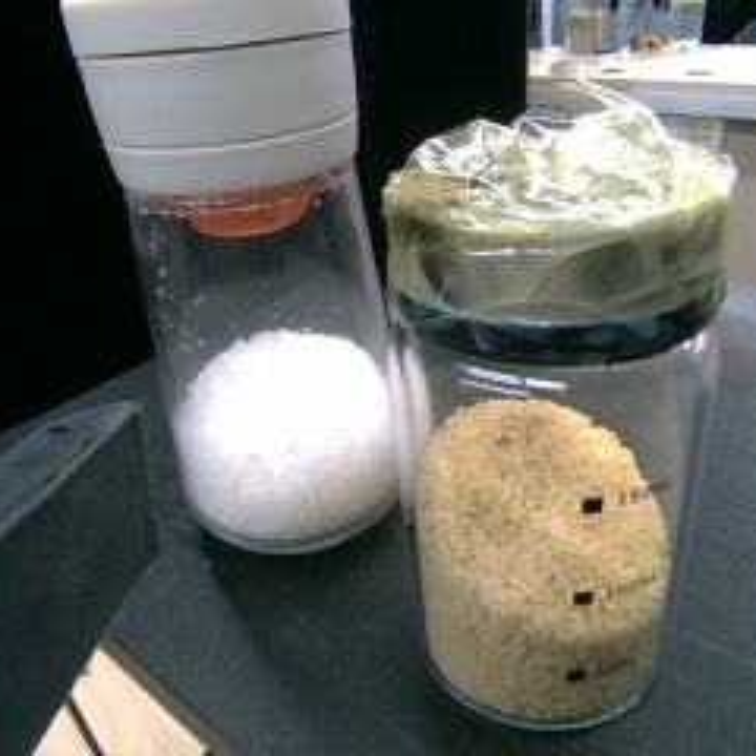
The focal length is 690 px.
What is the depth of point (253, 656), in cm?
16.3
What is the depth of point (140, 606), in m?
0.178
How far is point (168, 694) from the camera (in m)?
0.157
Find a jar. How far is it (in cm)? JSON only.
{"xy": [218, 86], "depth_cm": 12.9}
